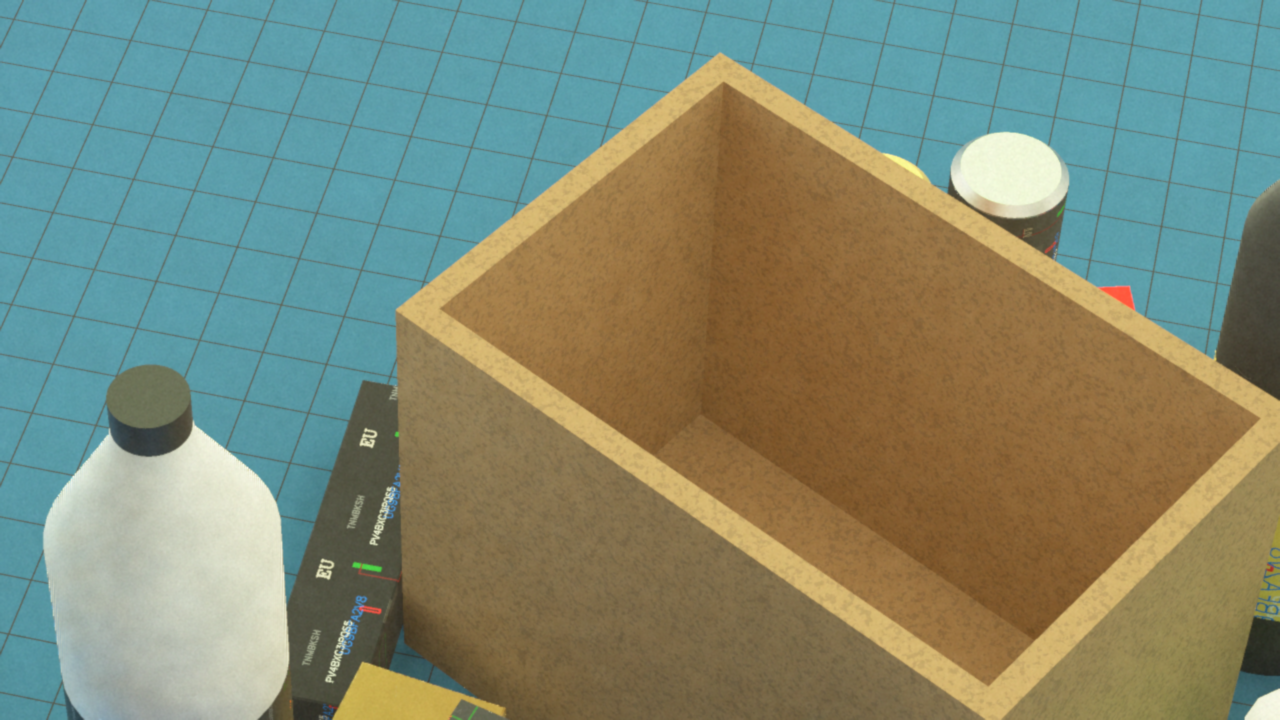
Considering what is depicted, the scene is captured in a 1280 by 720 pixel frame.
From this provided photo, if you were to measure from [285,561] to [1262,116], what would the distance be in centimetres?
55.9

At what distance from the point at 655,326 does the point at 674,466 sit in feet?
0.305

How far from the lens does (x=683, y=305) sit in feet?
5.448

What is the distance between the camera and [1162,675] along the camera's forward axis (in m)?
1.498

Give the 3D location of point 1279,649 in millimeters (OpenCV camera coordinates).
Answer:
(280, 127, 1637)

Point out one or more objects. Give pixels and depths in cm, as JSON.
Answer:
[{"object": "box", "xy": [350, 563], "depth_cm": 162.6}]

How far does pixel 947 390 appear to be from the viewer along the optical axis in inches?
62.71

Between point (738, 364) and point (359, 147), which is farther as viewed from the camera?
point (359, 147)

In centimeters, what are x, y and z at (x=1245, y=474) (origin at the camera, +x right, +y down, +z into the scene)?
(23.4, 4.4, 144.1)

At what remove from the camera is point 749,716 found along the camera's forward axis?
58.17 inches

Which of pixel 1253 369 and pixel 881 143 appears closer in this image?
pixel 1253 369

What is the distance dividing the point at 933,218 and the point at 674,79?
38.1 cm

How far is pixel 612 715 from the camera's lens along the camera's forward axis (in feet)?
5.102

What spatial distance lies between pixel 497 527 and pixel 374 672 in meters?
0.081

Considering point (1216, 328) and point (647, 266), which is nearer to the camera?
point (647, 266)

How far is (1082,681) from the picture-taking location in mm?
1416

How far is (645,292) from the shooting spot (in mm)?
1623

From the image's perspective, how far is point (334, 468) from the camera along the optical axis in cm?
166.1
